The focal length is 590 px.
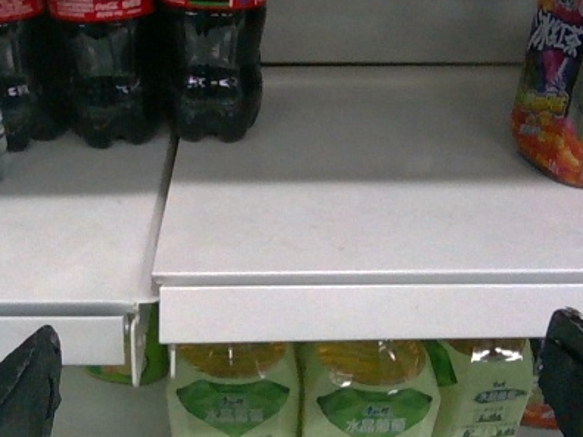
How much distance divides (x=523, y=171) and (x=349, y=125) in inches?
5.48

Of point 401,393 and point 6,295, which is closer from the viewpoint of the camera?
point 6,295

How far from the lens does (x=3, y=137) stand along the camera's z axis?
1.299 feet

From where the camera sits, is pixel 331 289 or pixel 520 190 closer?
pixel 331 289

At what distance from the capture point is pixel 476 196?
393mm

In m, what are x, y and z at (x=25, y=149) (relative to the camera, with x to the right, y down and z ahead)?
(-0.209, -0.054, 0.446)

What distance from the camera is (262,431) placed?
425 millimetres

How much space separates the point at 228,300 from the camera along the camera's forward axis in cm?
29.8

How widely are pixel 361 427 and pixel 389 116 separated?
25.5cm

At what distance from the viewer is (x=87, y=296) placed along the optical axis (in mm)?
304

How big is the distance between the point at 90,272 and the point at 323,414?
0.19 metres

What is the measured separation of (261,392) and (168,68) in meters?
0.25

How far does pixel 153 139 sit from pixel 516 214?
275 millimetres

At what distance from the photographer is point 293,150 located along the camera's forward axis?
1.469 feet

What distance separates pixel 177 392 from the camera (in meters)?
0.41

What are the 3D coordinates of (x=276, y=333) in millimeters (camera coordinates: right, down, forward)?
(-8, 59, 305)

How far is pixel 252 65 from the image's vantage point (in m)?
0.44

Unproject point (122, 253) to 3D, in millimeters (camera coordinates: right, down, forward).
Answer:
(-99, 21, 340)

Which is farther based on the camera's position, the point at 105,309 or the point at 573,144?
the point at 573,144

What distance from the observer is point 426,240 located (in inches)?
13.61

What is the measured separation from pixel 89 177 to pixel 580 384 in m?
0.38
